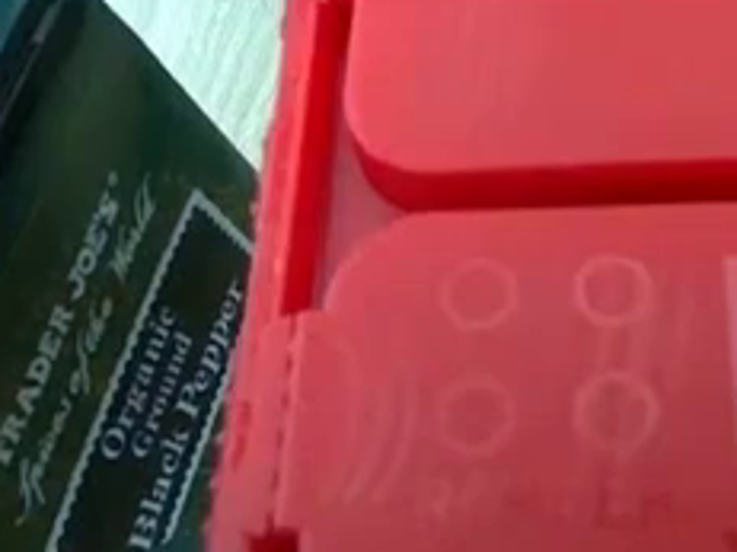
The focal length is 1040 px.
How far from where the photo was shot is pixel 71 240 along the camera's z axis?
106 millimetres

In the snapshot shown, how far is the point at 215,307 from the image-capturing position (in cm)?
13.3

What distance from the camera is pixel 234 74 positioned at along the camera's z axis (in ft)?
0.651

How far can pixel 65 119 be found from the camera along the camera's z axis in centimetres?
10.2

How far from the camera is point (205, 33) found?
206 millimetres

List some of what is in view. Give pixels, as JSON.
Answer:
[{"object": "lid", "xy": [729, 193]}]

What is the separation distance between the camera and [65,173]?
10.4 cm

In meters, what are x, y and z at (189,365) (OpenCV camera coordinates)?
(-0.020, 0.010, 0.130)

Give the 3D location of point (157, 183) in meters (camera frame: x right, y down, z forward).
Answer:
(-0.022, -0.010, 0.117)

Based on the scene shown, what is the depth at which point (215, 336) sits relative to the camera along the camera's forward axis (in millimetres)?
134

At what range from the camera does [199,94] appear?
0.656ft
